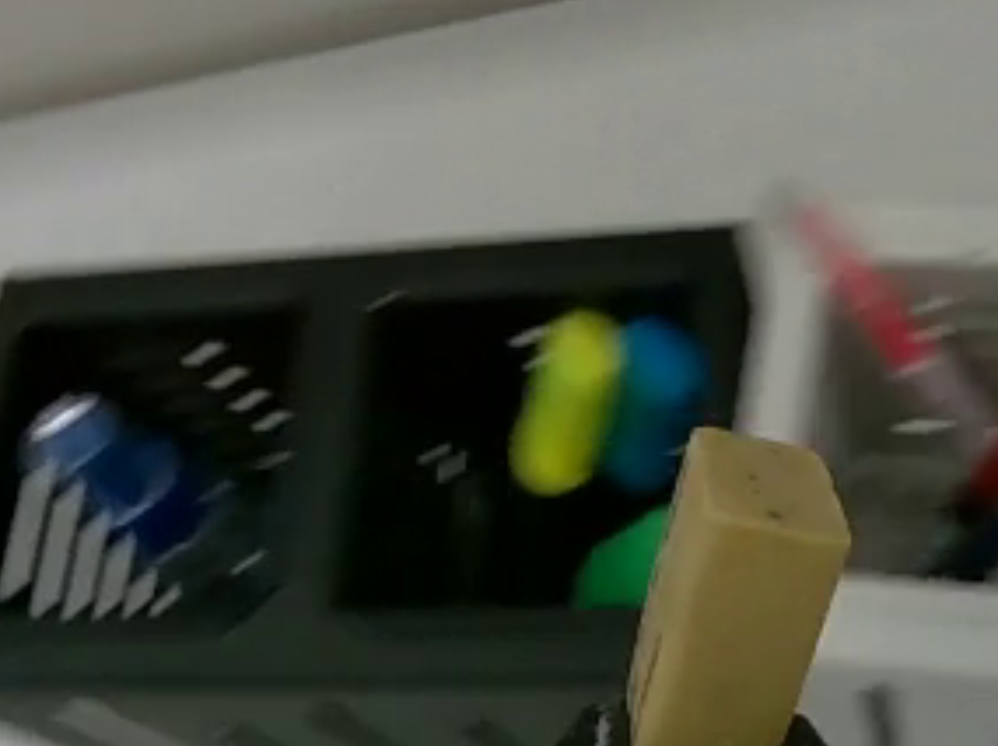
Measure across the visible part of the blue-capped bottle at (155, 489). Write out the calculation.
Actual span ~ 2.2 cm
Endpoints: (125, 534), (182, 450)
Apparent span = sqrt((182 - 125)**2 + (534 - 450)**2) = 102 px
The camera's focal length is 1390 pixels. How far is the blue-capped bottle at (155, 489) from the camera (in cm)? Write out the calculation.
Depth = focal length * actual span / apparent span = 1390 * 2.2 / 102 = 30.0 cm
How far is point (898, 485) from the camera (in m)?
0.39
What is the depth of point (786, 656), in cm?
12.0
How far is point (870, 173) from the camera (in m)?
0.46
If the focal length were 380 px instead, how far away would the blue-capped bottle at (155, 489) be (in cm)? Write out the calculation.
Depth = focal length * actual span / apparent span = 380 * 2.2 / 102 = 8.2 cm
